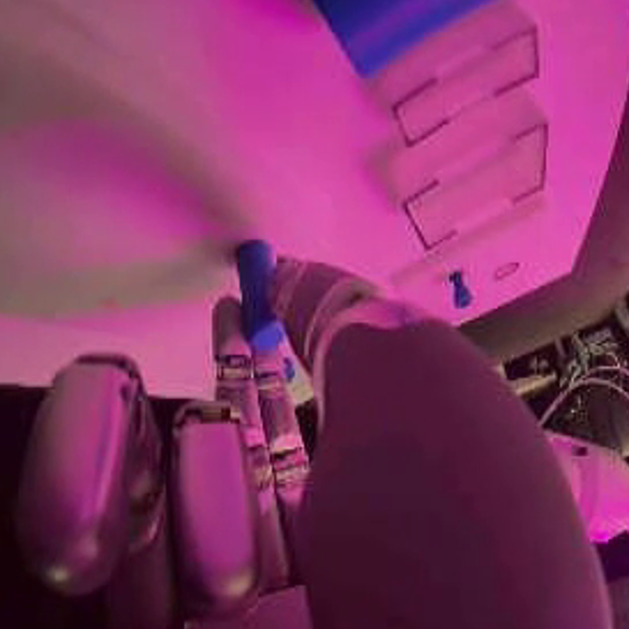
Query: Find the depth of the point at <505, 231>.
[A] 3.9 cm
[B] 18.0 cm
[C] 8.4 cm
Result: [B]
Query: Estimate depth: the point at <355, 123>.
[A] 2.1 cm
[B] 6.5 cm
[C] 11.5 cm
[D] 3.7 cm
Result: [C]
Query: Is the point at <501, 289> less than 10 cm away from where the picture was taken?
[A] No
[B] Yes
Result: [A]
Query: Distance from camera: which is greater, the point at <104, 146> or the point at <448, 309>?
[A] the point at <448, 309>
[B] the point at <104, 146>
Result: [A]
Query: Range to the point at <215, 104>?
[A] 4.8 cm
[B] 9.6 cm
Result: [B]
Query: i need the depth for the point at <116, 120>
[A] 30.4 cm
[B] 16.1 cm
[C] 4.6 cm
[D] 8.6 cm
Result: [D]
